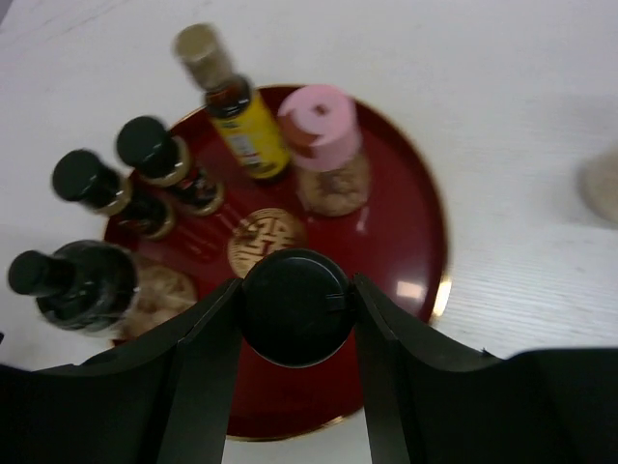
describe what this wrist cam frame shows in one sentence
A black gripper holds a round dark object over a round red tray with several small bottles and jars on it, on a white surface.
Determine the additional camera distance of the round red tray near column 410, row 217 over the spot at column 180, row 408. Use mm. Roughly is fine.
242 millimeters.
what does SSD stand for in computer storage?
solid-state drive
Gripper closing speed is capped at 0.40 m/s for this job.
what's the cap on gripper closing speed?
0.40 m/s
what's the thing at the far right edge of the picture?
a pale, blurry rounded object, partly cut off
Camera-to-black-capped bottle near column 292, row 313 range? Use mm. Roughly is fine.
129 millimeters.
